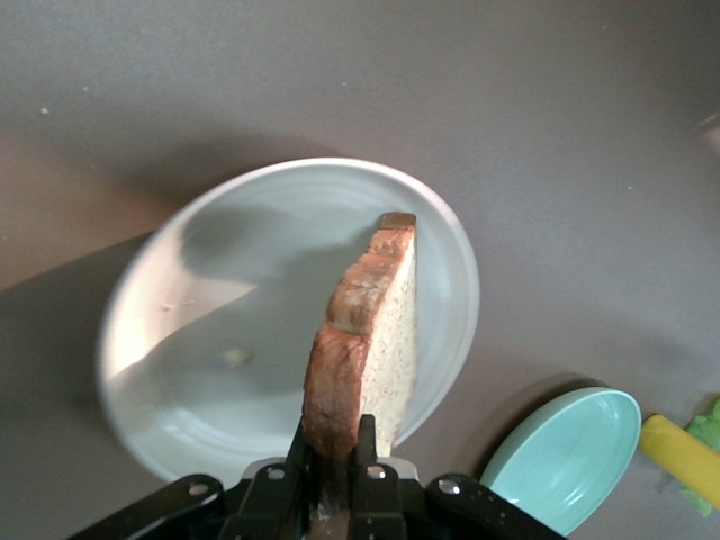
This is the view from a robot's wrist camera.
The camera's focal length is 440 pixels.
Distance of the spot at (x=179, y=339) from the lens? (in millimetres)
224 mm.
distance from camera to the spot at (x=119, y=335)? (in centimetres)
20.4 cm.
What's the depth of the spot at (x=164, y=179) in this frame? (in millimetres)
194 mm.
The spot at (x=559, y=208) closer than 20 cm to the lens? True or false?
False.
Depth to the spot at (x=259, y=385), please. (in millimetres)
255 mm.
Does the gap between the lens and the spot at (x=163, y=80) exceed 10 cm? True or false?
True.
